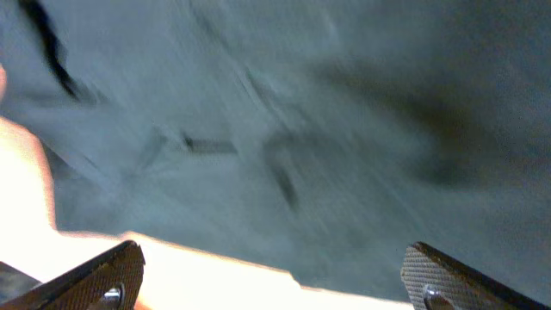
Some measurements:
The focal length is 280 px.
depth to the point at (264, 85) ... 17.4 centimeters
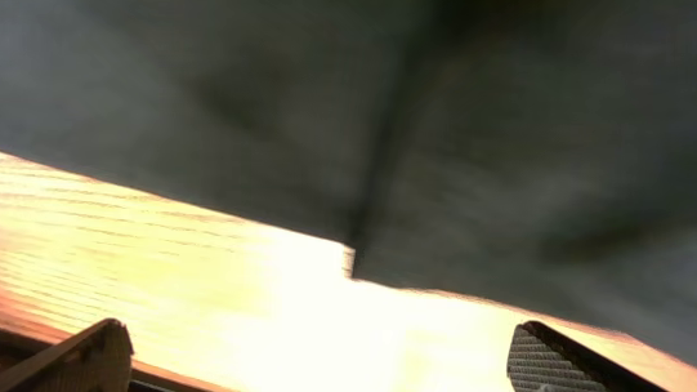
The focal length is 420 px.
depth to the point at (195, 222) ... 15.1 centimeters
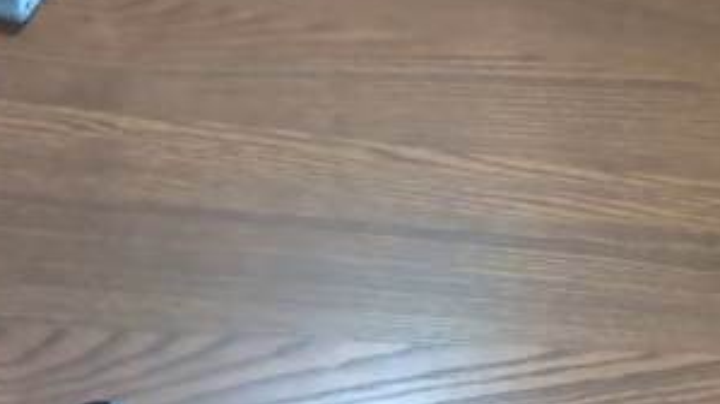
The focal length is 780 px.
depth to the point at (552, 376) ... 53.7 centimeters
